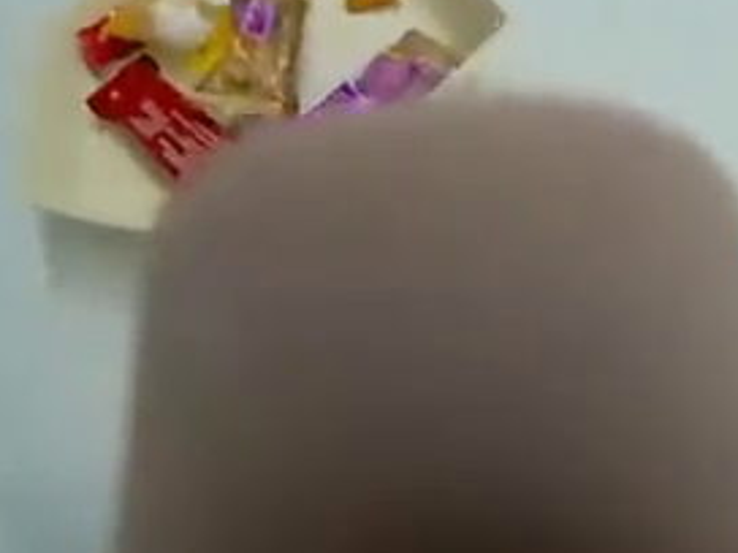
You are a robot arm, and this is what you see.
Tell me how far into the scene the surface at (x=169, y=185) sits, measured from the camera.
roughly 209 millimetres
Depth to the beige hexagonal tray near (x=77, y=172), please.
roughly 218 millimetres
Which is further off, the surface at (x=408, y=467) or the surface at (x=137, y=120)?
the surface at (x=137, y=120)
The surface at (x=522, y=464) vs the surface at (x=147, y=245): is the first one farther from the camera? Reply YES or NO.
NO
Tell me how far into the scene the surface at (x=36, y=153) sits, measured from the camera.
roughly 201 millimetres
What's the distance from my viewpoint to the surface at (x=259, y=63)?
roughly 206 millimetres
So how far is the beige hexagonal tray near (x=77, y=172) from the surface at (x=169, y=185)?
roughly 49 millimetres
